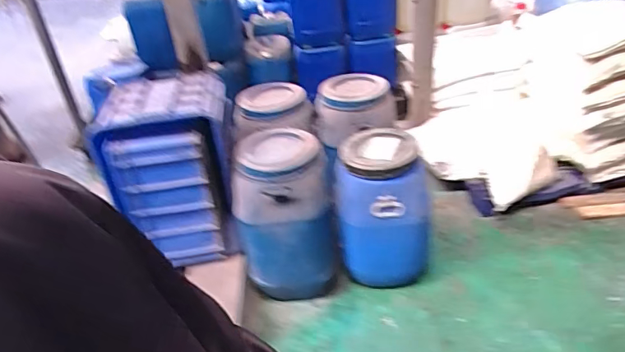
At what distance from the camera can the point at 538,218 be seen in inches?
83.86

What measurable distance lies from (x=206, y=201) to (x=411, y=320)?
33.75 inches

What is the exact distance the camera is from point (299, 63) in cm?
268.8

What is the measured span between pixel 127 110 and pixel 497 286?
1.49 meters

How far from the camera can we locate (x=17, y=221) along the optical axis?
183 mm

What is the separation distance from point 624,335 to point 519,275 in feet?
1.25

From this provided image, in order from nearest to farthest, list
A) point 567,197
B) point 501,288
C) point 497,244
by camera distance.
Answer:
point 501,288 → point 497,244 → point 567,197

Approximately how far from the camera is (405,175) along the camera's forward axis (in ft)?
5.20

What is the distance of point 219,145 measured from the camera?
149.6cm

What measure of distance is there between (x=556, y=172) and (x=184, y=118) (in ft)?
5.67

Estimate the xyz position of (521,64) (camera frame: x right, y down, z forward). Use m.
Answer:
(1.135, -0.604, 2.512)

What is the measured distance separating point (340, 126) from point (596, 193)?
1288 mm

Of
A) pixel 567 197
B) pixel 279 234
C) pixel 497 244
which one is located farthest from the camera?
pixel 567 197

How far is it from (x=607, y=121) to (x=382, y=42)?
1.26 meters

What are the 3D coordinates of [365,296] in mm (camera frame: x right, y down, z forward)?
(208, 473, 1820)

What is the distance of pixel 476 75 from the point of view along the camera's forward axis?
256.8cm

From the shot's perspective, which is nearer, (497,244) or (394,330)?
(394,330)

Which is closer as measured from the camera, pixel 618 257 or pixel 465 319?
pixel 465 319

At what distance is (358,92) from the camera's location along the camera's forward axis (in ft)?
6.18

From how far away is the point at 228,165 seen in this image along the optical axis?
153.2cm

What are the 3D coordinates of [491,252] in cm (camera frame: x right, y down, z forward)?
(75.1, 32.3, 194.4)

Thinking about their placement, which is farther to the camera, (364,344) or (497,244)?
(497,244)

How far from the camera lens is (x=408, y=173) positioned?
158.7cm
